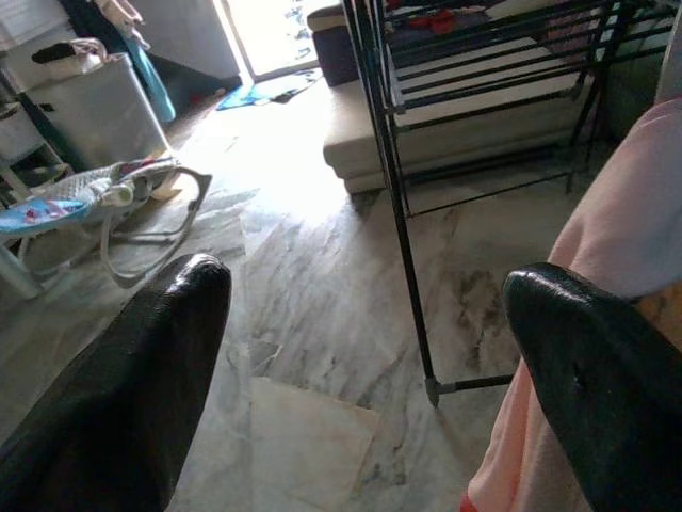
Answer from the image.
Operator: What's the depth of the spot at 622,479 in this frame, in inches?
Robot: Roughly 2.5 in.
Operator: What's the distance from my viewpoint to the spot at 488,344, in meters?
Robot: 0.850 m or so.
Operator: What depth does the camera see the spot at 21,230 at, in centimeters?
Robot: Looks like 115.9 cm.
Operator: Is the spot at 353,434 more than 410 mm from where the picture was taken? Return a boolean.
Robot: true
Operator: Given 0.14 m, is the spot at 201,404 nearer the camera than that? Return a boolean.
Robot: true
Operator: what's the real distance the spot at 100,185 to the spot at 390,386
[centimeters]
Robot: About 126.9 cm apart.
